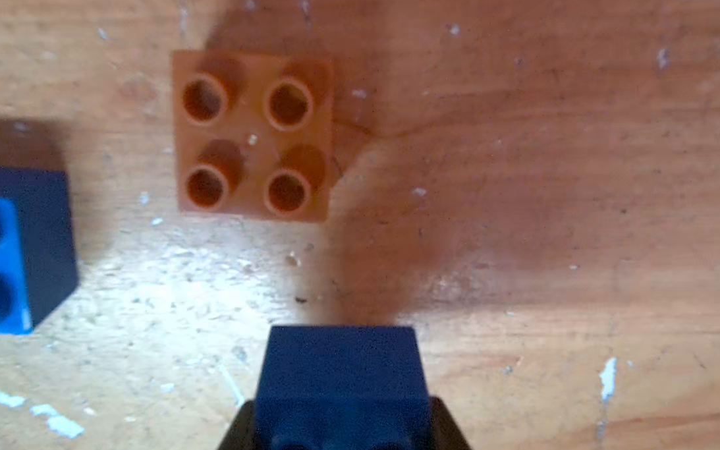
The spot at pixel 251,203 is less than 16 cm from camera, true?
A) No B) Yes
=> B
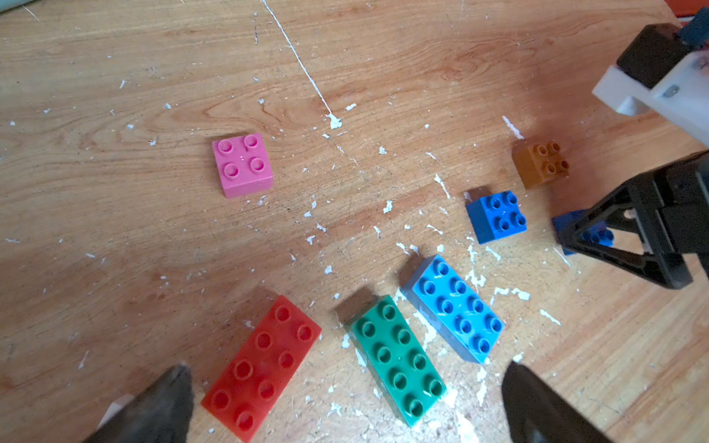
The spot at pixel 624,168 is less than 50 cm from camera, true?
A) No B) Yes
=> B
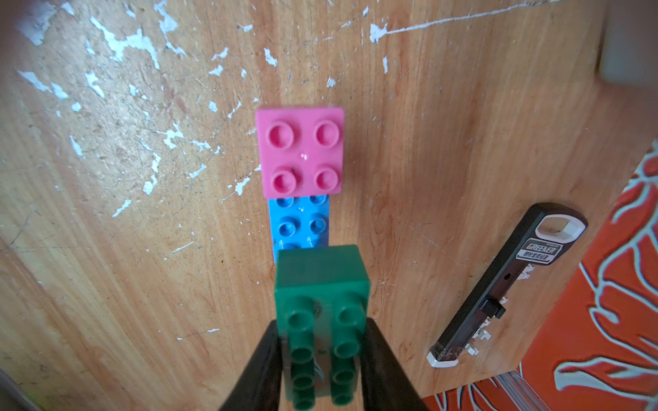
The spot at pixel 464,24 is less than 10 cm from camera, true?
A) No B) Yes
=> A
